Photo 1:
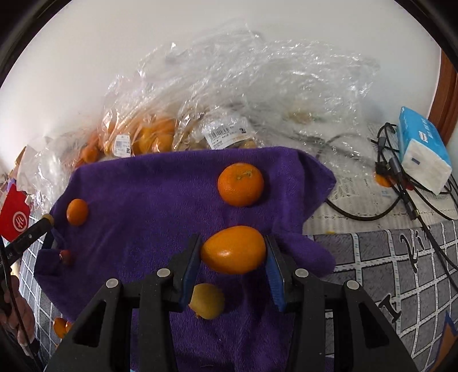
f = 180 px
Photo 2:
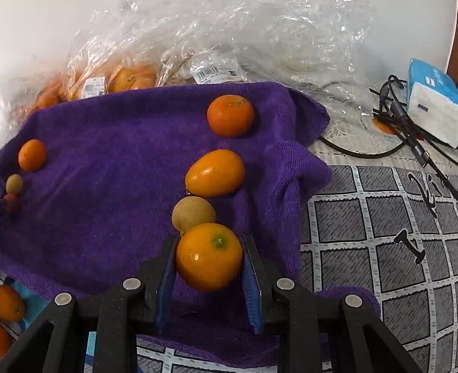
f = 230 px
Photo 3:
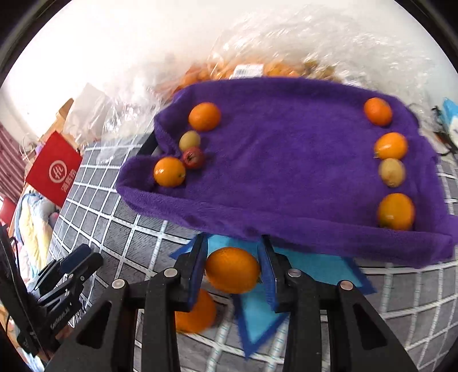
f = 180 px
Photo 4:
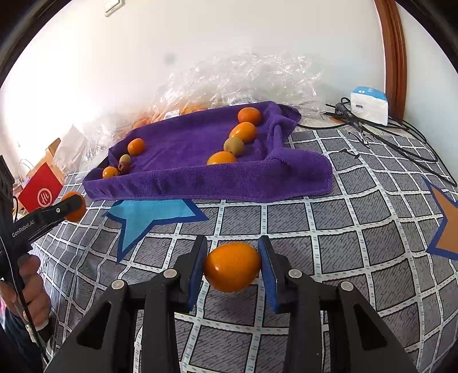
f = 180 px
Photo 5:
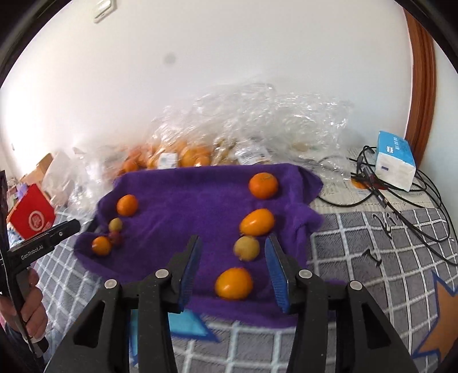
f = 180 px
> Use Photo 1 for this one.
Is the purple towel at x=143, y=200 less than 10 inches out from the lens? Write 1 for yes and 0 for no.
1
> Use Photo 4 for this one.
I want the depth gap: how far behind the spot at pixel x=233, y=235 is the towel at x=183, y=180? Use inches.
1.2 inches behind.
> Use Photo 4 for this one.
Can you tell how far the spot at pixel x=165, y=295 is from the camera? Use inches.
Looks like 2.4 inches.
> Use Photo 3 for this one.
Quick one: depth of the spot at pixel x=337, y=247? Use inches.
I'd estimate 4.0 inches.
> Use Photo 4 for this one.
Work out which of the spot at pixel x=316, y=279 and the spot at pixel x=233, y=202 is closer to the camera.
The spot at pixel x=316, y=279, by the look of it.
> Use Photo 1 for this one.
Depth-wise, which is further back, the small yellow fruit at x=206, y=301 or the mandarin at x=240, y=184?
The mandarin.
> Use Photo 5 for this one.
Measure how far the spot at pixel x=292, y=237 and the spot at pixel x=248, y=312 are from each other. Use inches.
3.6 inches or so.
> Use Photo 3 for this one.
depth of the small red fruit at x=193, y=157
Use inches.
Looks like 6.6 inches.
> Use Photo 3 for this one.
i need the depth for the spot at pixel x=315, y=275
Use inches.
Looks like 4.4 inches.
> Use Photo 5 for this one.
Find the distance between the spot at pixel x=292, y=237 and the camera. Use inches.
7.0 inches from the camera.
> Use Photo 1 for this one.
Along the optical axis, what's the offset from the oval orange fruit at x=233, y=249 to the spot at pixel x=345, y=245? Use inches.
1.3 inches more distance.
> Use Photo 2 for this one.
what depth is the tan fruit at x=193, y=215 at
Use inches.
Its depth is about 5.2 inches.
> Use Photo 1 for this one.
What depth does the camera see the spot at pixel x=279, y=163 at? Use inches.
Estimated at 6.0 inches.
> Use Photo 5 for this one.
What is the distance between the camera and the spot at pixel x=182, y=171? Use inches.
Looks like 11.6 inches.
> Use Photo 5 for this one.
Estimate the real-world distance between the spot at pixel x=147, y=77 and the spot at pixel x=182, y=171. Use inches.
Approximately 11.1 inches.
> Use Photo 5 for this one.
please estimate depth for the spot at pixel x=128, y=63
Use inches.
Estimated at 11.7 inches.
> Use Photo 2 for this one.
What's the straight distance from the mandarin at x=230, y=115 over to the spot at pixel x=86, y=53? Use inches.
Somewhere around 10.8 inches.
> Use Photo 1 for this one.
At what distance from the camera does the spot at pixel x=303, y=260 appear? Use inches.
Roughly 3.7 inches.
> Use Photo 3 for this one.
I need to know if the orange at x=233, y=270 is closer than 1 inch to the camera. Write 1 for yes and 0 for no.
0
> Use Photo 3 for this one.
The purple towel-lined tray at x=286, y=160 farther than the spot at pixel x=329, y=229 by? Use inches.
Around 2.8 inches deeper.
